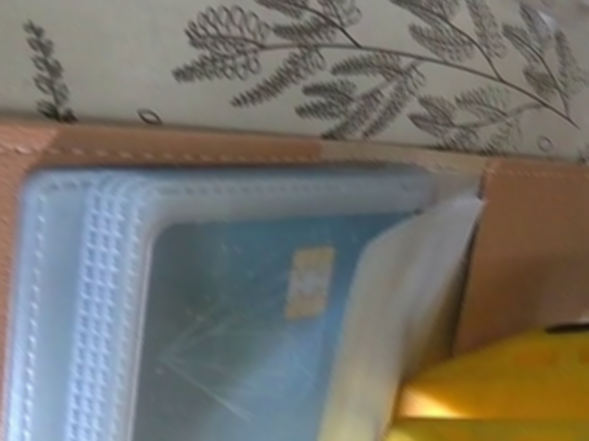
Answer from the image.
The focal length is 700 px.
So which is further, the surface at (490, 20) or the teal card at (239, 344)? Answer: The surface at (490, 20)
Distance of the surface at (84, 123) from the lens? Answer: 0.089 meters
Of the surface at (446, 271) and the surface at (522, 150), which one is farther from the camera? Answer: The surface at (522, 150)
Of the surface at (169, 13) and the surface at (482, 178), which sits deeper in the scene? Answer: The surface at (482, 178)
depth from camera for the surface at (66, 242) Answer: 0.084 meters
